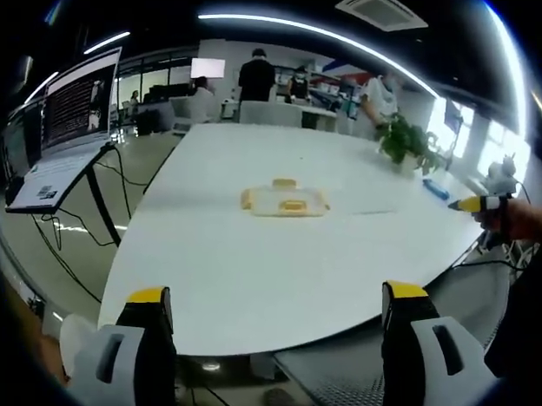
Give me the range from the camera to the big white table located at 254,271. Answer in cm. 27.4 cm.
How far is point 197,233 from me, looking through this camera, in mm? 324 mm from the camera.
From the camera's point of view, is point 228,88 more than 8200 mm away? no
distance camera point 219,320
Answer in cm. Roughly 20.0 cm from the viewpoint.
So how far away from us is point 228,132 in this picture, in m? The camera is 0.925 m from point 228,132.
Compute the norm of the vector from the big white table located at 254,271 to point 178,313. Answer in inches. Close to 5.3 in.
